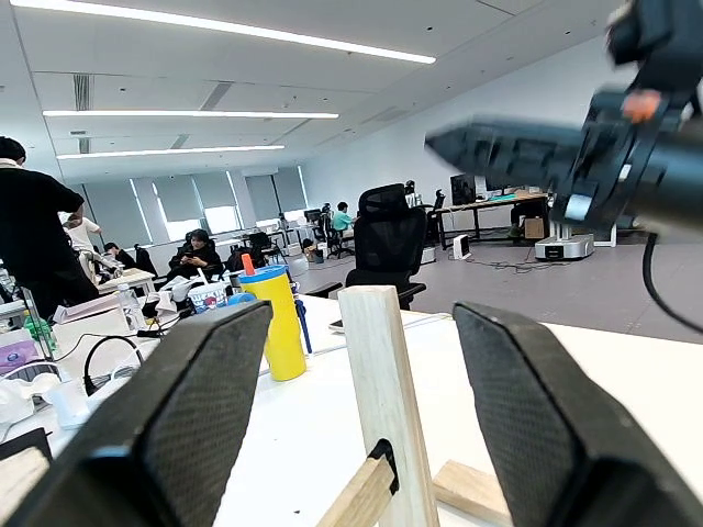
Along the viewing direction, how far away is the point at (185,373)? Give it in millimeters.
60 millimeters.
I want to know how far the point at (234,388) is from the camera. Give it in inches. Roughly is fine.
3 inches.
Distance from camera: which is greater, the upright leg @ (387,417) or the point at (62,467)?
The upright leg @ (387,417).
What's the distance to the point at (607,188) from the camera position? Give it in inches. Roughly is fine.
6 inches.
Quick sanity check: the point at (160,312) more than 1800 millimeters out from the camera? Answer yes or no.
No.
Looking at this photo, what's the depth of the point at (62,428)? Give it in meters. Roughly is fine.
0.59 meters.
